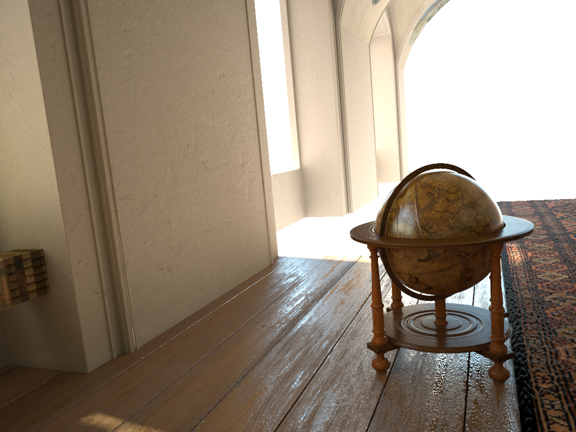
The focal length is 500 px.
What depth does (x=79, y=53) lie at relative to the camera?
157 inches

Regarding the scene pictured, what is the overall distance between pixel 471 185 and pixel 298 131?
8.13 meters

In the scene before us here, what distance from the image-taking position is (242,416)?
10.3 feet

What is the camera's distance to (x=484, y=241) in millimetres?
3041

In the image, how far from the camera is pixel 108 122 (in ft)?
13.7

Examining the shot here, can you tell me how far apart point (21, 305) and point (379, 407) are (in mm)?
3021

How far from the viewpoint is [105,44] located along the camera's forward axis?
4.16m

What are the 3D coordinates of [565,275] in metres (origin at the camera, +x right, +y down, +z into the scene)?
(3.00, 0.53, 5.38)

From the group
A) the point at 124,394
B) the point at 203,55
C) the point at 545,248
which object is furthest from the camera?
the point at 545,248

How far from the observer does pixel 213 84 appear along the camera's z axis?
229 inches

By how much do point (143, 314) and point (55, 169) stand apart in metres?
1.51

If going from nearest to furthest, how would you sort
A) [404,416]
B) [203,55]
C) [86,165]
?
[404,416] → [86,165] → [203,55]

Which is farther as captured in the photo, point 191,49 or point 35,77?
point 191,49

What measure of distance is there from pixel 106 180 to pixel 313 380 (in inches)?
91.3

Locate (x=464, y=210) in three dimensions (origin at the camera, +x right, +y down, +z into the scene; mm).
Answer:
(1151, -103, 3245)

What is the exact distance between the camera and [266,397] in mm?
3366

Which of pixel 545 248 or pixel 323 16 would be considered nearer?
pixel 545 248

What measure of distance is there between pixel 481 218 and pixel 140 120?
3.06 meters

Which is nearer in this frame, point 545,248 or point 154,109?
point 154,109

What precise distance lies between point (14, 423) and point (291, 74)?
9159 mm

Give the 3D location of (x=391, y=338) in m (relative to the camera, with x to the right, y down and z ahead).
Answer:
(0.74, 0.81, 3.57)

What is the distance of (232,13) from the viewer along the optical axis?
6290 millimetres

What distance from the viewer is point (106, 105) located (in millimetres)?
4160
